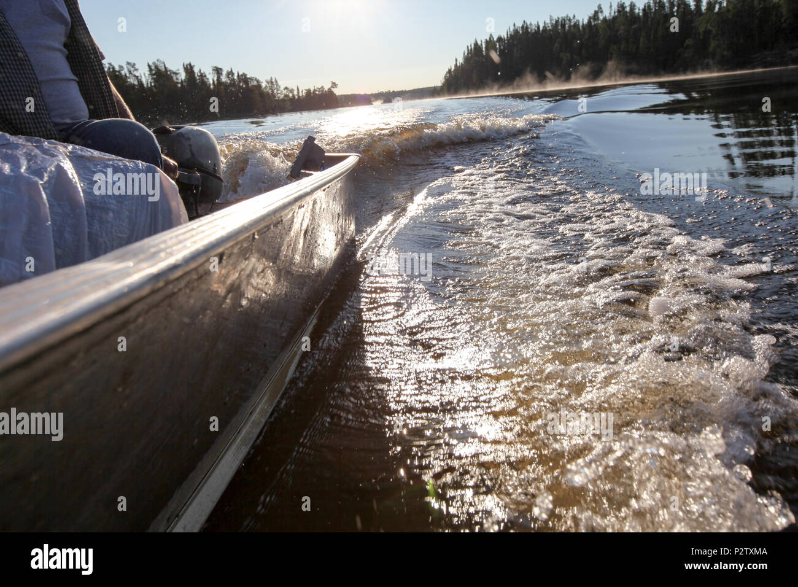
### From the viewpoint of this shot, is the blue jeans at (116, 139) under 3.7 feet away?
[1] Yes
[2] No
2

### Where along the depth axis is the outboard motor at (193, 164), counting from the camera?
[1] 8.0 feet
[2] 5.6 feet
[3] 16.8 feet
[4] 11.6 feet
1

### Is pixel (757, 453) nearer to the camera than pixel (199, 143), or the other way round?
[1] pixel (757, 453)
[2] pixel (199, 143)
1

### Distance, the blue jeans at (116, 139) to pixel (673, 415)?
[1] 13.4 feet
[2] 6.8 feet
2

